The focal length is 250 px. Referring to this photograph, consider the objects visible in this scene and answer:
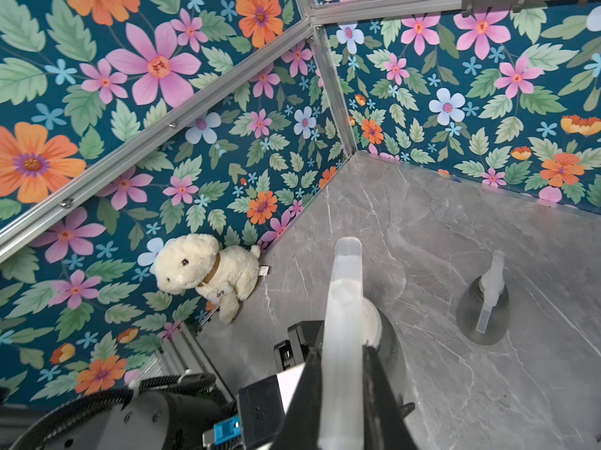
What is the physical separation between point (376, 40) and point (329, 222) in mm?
430

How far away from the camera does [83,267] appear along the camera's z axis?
21.99 inches

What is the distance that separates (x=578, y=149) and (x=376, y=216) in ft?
1.356

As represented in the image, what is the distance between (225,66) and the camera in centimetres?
57.1

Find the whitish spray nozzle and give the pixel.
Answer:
[343, 288]

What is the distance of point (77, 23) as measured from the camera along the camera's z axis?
428 millimetres

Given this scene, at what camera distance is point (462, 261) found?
494 millimetres

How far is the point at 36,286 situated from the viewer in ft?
1.730

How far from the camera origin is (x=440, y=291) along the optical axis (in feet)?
1.575

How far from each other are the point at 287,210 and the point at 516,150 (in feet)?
2.041

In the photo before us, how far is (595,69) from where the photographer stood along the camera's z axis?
329 millimetres

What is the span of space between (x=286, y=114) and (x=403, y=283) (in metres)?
0.520

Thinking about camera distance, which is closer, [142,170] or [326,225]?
[142,170]

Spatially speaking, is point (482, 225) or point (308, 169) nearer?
point (482, 225)

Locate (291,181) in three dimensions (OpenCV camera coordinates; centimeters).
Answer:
(-2.1, -13.0, 81.1)

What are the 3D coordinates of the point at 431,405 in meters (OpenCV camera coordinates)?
(0.215, 0.276, 0.396)

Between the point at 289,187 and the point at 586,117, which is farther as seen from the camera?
the point at 289,187

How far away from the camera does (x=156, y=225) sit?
1.997 ft
